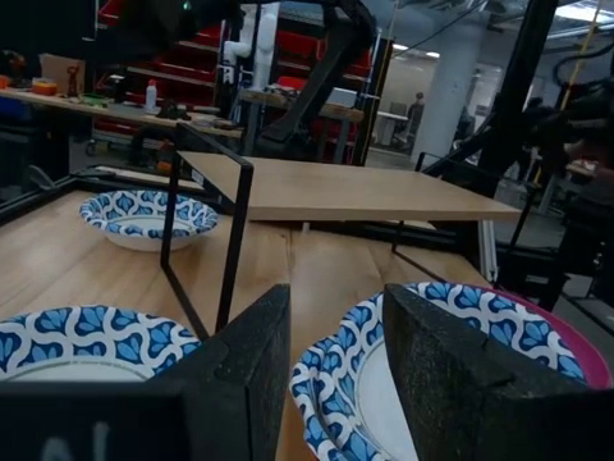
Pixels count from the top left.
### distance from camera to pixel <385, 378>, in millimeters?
353 millimeters.

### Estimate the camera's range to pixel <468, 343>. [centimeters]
Its depth is about 7.2 centimeters.

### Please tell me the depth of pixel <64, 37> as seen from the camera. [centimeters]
338.6 centimeters from the camera.

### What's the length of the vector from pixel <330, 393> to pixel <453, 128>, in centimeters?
The distance is about 423.4 centimeters.

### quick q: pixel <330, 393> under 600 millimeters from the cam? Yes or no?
yes

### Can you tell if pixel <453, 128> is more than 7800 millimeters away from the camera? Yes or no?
no

